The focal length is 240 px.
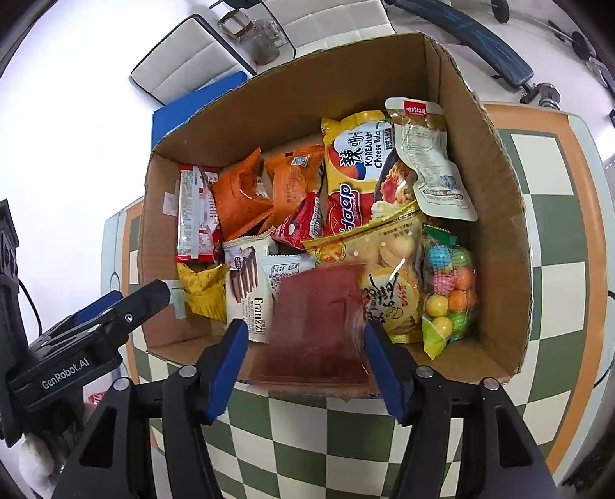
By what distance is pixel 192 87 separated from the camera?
763 millimetres

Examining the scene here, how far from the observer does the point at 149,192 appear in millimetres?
259

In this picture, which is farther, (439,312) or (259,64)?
(259,64)

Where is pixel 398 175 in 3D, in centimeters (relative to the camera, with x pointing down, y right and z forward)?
(-6.4, 7.8, 18.9)

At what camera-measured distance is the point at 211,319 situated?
0.318m

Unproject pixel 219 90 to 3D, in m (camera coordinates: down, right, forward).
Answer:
(-0.601, -0.323, 0.714)

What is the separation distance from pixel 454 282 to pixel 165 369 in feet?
1.655

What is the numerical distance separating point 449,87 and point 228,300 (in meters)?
0.311

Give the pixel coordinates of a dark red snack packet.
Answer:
[319, 329]

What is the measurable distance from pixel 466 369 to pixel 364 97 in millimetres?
261

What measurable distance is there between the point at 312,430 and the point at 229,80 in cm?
102.9

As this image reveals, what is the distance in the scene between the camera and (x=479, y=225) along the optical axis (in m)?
0.157

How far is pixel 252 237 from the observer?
0.261m

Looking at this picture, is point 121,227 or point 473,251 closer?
point 473,251

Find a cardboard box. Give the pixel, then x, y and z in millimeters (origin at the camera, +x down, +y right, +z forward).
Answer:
(498, 185), at (-44, 123, 115)

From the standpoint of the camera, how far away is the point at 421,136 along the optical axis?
179 mm

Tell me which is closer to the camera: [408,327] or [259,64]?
[408,327]

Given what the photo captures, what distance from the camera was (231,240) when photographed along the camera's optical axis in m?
0.276

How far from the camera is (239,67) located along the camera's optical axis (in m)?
0.714
